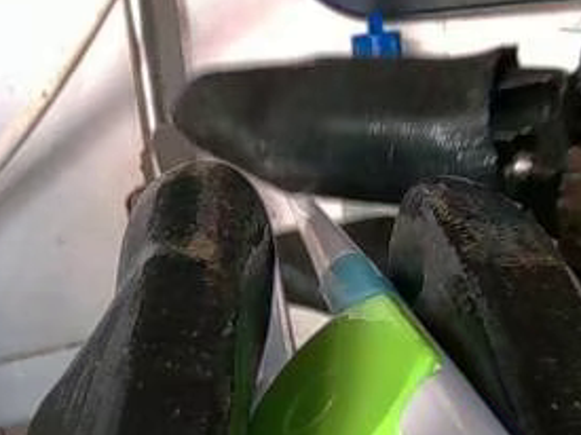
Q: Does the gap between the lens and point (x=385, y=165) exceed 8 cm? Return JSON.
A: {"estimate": true}
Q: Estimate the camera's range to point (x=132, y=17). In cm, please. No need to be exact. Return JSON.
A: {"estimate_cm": 47}
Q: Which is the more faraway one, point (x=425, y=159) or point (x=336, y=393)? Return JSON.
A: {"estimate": "point (x=425, y=159)"}
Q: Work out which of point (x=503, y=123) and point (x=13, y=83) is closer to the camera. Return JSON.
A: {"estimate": "point (x=503, y=123)"}
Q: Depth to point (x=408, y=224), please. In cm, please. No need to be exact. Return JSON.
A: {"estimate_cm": 9}
